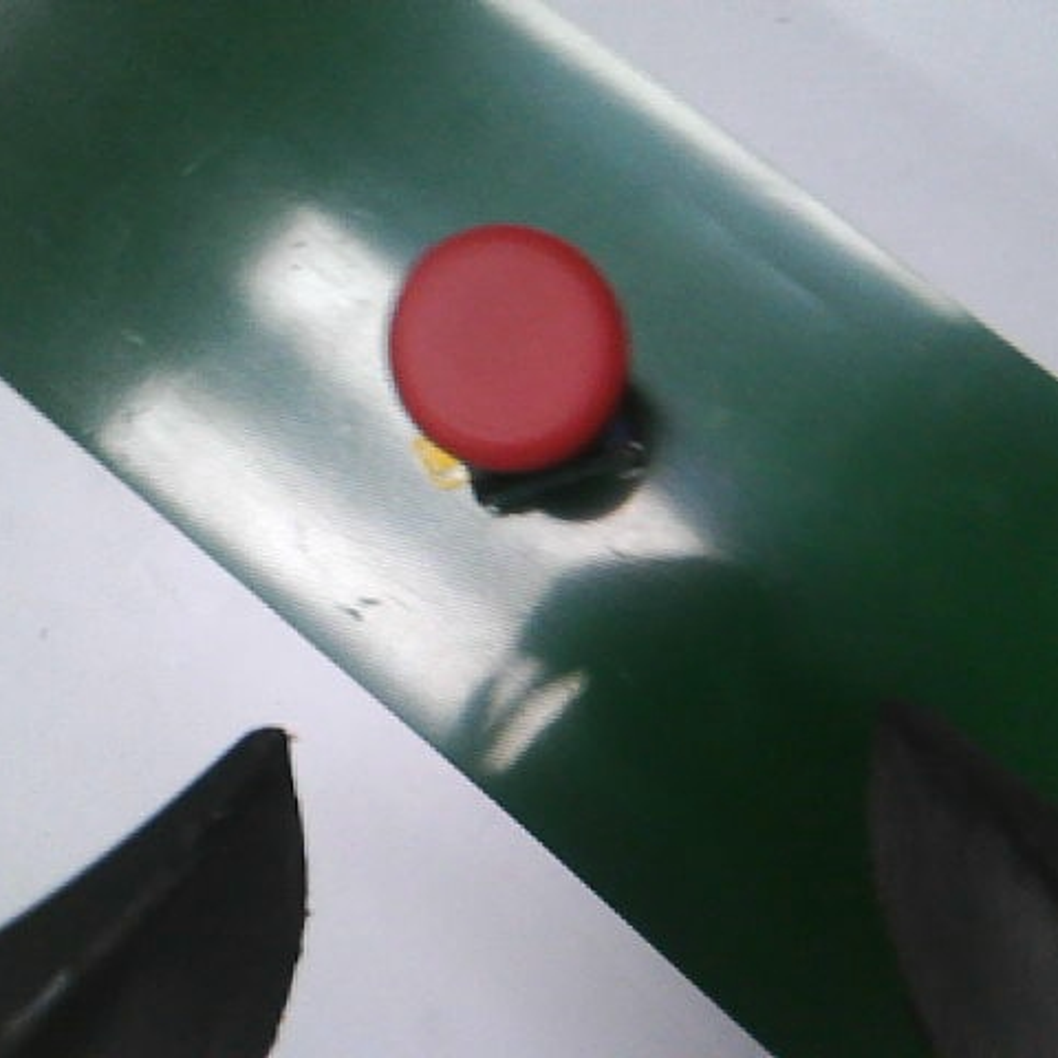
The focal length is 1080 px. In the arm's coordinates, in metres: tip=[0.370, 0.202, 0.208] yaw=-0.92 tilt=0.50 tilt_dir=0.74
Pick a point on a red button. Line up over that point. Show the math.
Red button: pixel (508, 347)
Spot straight below the gripper: (625, 725)
Gap right in the image ~ -0.015 m
Gap up in the image ~ 0.064 m
Image right, in the arm's axes = (cos(yaw), sin(yaw)) = (cos(-0.92), sin(-0.92)) = (0.606, -0.796)
Image up, in the arm's axes = (-sin(yaw), cos(yaw)) = (0.796, 0.606)
Move = gap right * image right + gap up * image up = -0.015 * (0.606, -0.796) + 0.064 * (0.796, 0.606) = (0.042, 0.051) m
Target = tip + move = (0.370, 0.202) + (0.042, 0.051) = (0.412, 0.253) m
Length of the move = sqrt(0.042**2 + 0.051**2) = 0.066 m
Lined up to begin with (within 0.02 m)? 0.066 >= 0.02, so no
